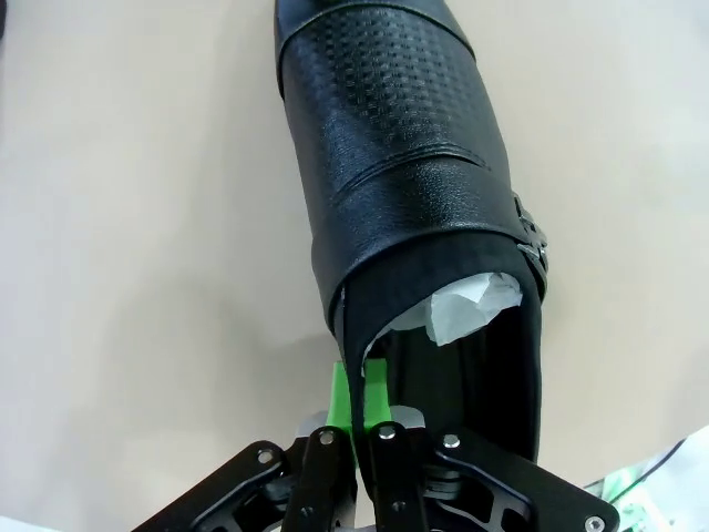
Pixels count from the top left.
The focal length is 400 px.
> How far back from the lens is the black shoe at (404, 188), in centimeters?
Depth: 10.6 cm.
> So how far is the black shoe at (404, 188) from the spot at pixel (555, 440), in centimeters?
About 19.7 cm apart.
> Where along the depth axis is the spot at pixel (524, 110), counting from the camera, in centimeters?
I'd estimate 17.5 cm.
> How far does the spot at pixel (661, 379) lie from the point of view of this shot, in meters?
I'd say 0.204 m.
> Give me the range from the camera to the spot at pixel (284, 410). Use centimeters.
It's about 20.6 cm away.
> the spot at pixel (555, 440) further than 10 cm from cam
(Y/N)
Y
